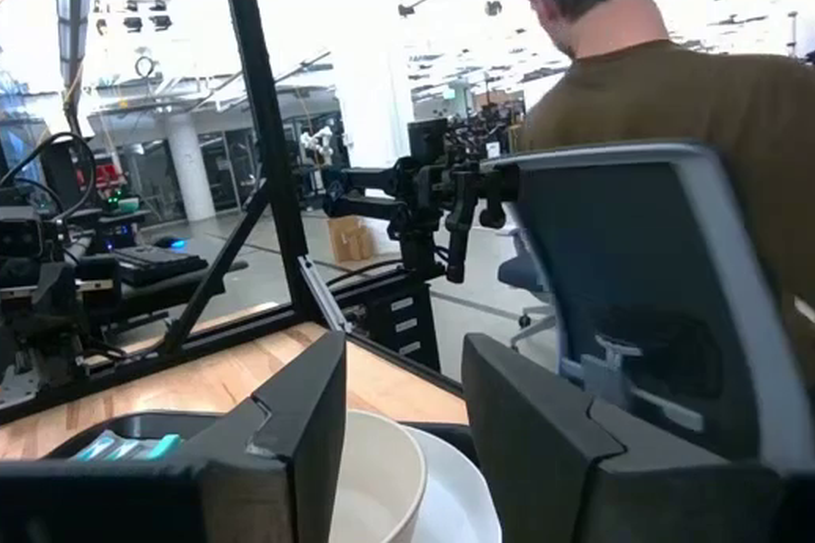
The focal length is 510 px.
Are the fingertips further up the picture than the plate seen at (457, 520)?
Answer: yes
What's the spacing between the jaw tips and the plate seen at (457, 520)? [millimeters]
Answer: 288
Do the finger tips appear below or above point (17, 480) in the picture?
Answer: above
